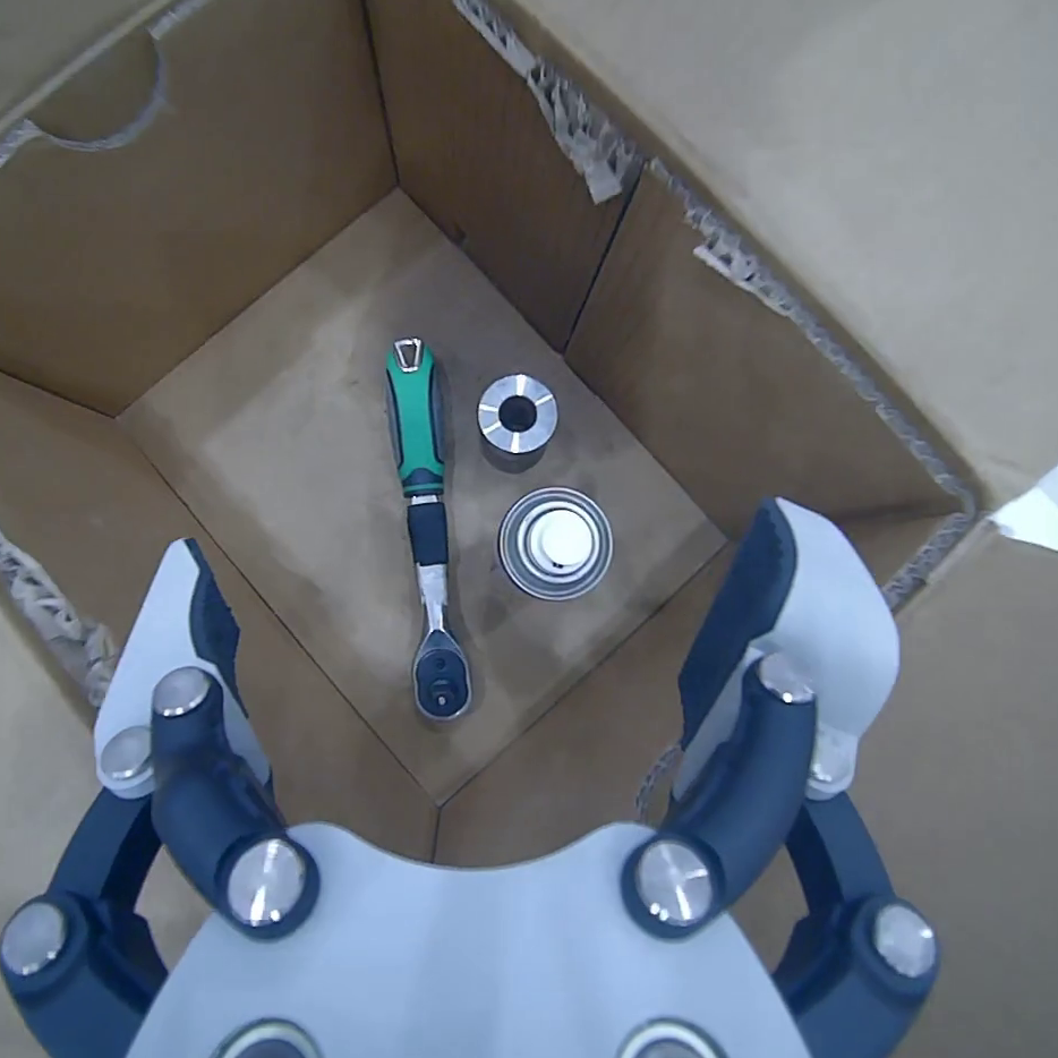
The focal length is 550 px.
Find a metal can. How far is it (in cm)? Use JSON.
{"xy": [555, 540], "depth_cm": 19.8}
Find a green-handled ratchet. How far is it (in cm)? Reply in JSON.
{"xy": [415, 391], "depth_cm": 28.8}
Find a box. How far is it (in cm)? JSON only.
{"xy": [822, 204], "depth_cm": 14.9}
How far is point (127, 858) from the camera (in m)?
0.08
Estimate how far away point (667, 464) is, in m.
0.30
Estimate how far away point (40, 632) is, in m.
0.15
